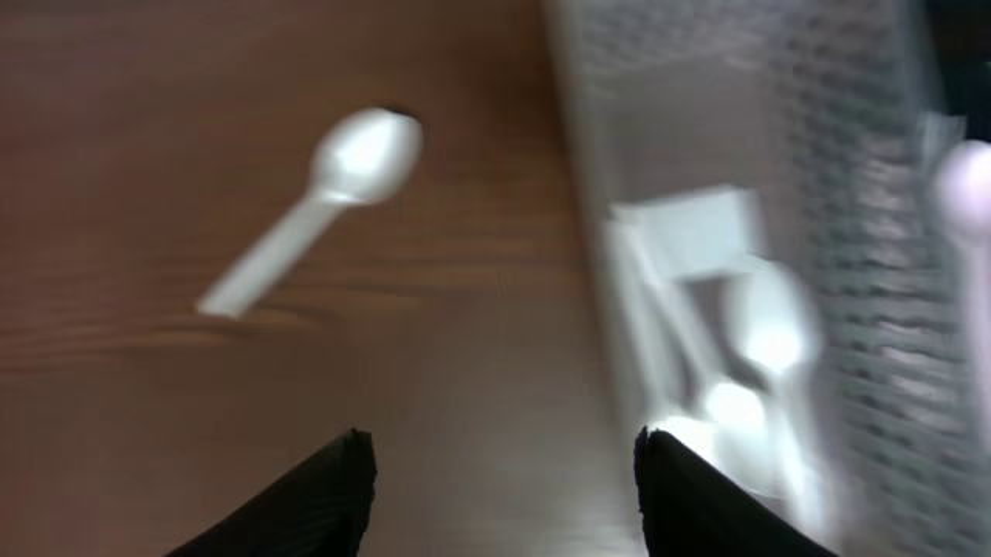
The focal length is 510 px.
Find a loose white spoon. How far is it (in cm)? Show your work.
Pixel: (329, 189)
Edge pixels: (208, 315), (408, 115)
Apparent size = √((408 - 208)² + (315 - 115)²) = 283 px
Physical size ≈ 17.3 cm
Depth = focal length × physical size / apparent size = 510 × 17.3 / 283 = 31.2 cm
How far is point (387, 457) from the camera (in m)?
0.296
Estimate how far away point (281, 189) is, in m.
0.304
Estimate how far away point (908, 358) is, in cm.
22.4
